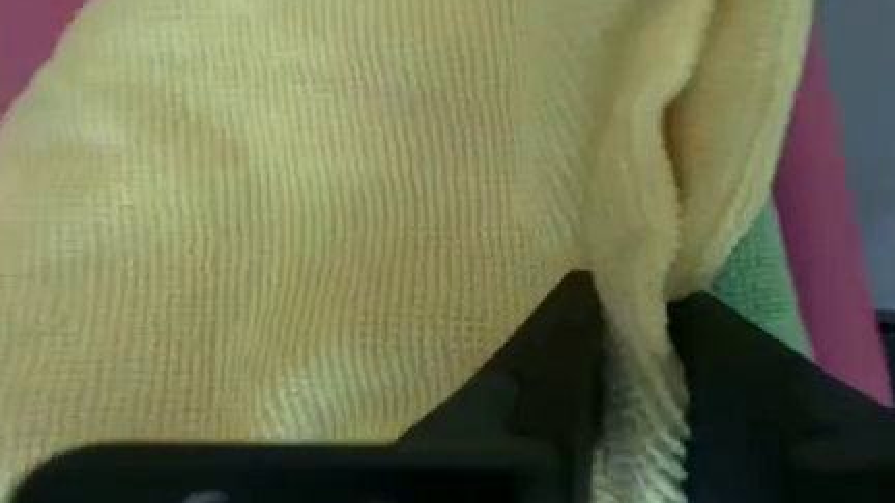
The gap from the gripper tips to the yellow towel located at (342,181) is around 2.2 in.
